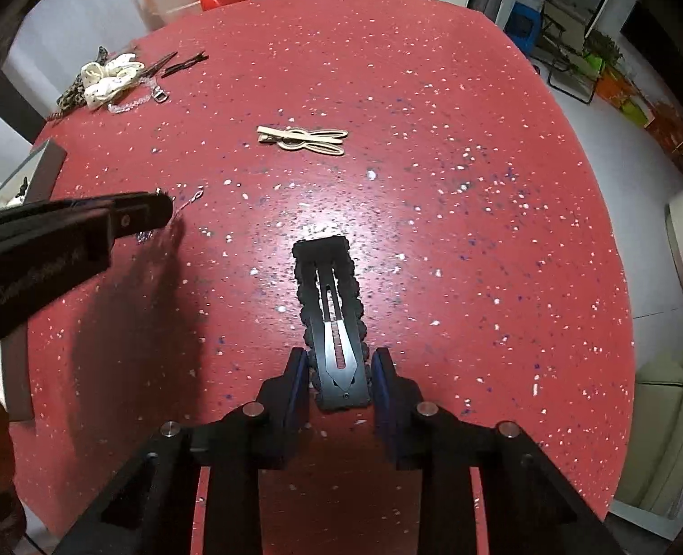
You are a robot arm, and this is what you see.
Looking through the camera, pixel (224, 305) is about 132 mm away.
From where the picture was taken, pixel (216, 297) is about 133 mm away.
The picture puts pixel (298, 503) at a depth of 107 mm.
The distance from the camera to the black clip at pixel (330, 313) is 127 mm.
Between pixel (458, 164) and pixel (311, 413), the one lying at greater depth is pixel (458, 164).
